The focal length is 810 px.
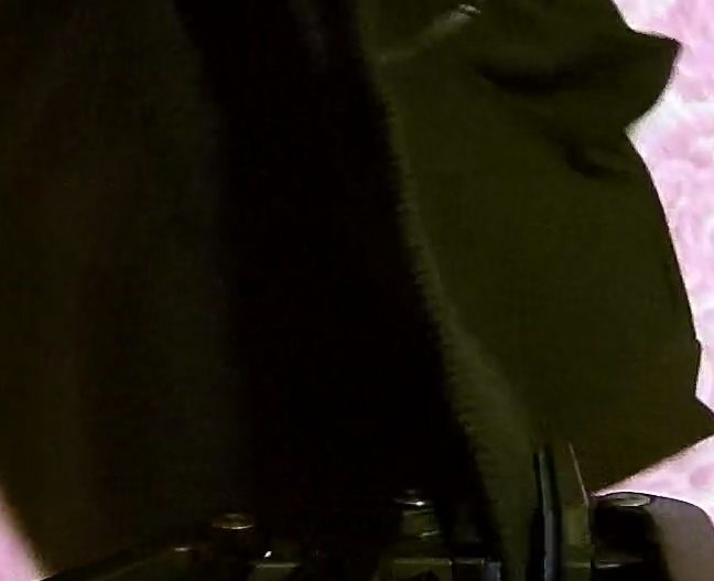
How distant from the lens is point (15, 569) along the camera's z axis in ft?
1.002

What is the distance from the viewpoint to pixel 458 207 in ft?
1.205

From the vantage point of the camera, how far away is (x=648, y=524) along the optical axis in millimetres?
93

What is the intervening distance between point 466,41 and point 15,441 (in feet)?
0.925

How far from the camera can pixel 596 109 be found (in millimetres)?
400

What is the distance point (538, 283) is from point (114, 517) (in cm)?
21.2

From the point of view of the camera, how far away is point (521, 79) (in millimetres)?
396

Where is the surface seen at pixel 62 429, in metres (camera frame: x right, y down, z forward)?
(-0.108, 0.050, 0.279)

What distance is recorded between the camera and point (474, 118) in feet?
1.262

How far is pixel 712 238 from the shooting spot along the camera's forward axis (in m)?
0.400

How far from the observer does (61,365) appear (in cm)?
28.2

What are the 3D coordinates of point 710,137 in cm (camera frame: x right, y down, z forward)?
(19.6, -8.6, 41.7)

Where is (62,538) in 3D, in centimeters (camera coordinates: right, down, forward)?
(-11.2, 9.1, 27.8)

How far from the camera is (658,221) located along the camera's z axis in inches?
15.33

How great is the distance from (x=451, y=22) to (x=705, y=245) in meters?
0.178
